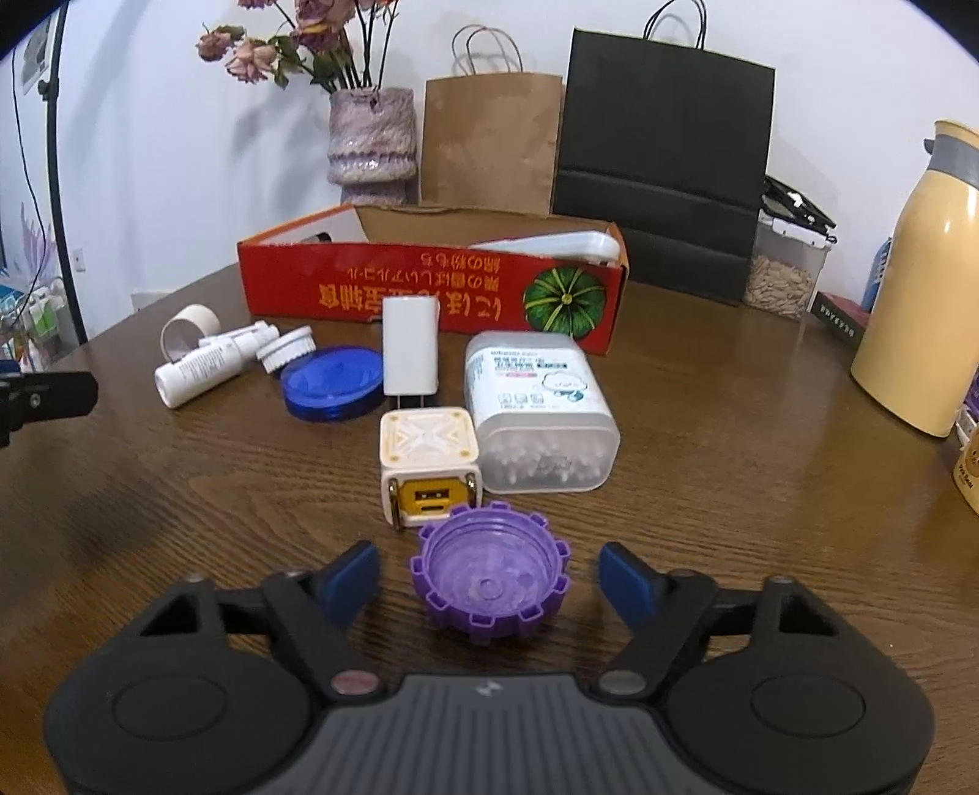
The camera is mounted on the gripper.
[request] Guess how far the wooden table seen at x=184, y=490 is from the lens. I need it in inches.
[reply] The wooden table seen at x=184, y=490 sits 7.5 inches from the camera.
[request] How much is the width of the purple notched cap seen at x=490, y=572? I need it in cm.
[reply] Width-wise, the purple notched cap seen at x=490, y=572 comes in at 4.8 centimetres.
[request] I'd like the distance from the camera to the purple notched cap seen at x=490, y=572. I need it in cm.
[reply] Looking through the camera, the purple notched cap seen at x=490, y=572 is about 14.2 centimetres away.
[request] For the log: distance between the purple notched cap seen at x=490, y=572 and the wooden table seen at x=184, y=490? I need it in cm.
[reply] The wooden table seen at x=184, y=490 lies at a distance from the purple notched cap seen at x=490, y=572 of about 16.3 centimetres.
